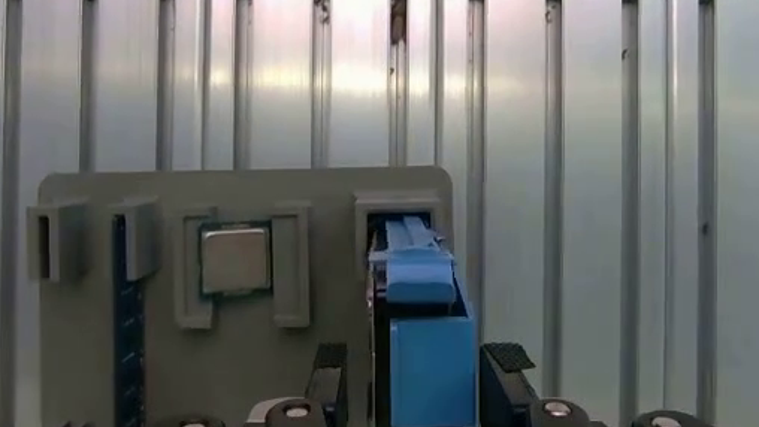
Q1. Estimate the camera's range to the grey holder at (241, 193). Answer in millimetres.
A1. 294

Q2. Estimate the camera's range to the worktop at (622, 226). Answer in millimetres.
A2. 306

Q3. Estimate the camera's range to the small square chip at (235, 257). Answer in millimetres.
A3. 285

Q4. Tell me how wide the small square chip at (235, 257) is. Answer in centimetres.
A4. 3.2

